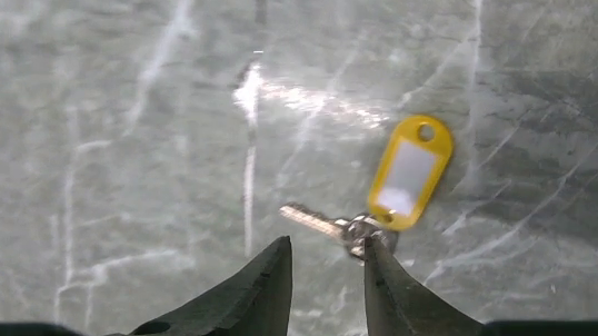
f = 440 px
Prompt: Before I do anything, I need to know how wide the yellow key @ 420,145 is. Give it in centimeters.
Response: I'd put it at 2.2 cm.

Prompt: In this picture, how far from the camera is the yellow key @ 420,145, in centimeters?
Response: The camera is 15.8 cm from the yellow key @ 420,145.

